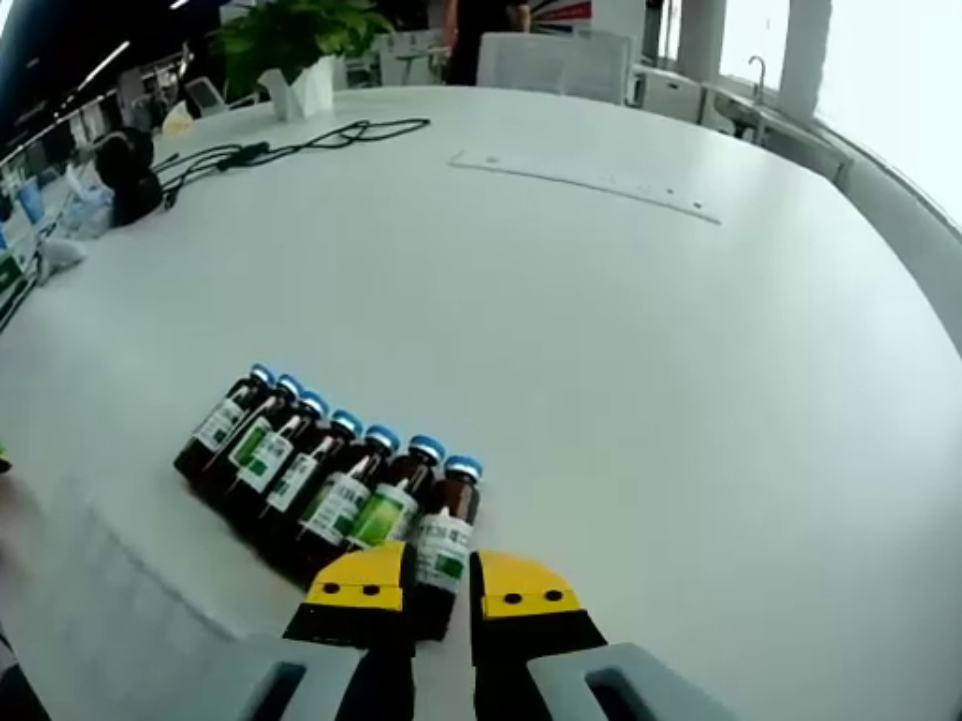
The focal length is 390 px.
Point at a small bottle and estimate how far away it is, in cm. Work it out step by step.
Location: (386, 519)
Edges: (376, 487), (418, 508)
Apparent span = √((418 − 376)² + (508 − 487)²) = 47 px
Actual span ≈ 1.7 cm
Distance from the camera = focal length × actual span ÷ apparent span = 390 × 1.7 ÷ 47 = 14.1 cm
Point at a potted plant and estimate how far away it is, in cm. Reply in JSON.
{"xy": [291, 36], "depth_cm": 51.0}
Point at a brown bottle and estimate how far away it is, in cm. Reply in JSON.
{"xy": [219, 476], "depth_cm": 14.1}
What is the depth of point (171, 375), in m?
0.199
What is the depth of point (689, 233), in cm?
29.8
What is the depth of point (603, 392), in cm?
18.4
